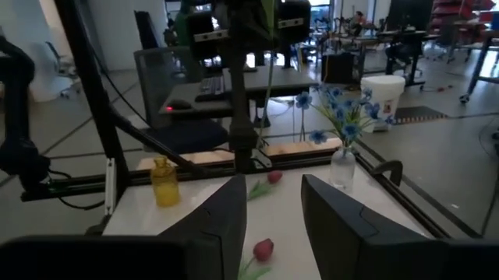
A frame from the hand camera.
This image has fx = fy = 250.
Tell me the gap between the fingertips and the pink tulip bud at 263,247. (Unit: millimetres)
424

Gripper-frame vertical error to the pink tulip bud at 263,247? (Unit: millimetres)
down 309

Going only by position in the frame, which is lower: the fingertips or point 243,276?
point 243,276

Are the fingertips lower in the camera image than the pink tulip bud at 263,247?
no

